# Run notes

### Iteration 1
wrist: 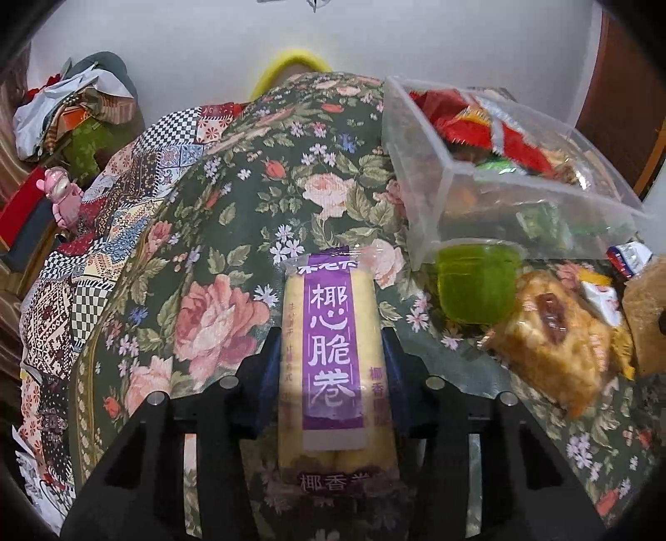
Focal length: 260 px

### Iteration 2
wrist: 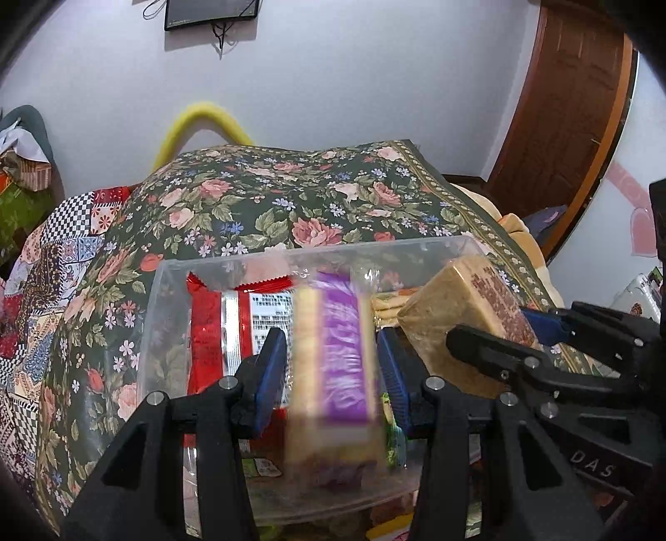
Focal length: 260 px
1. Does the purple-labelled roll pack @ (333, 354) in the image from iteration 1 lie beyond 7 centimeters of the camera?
yes
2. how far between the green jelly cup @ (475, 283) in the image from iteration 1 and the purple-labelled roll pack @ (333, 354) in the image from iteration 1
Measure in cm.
They're about 7.3 centimeters apart.
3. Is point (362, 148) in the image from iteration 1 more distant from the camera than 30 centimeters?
no
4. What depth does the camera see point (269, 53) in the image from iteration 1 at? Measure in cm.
87.5 centimeters or so.
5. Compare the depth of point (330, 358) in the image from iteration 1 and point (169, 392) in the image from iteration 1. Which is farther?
I think point (169, 392) in the image from iteration 1.
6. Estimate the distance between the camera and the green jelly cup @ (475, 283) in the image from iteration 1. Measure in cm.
Depth: 10.9 centimeters.
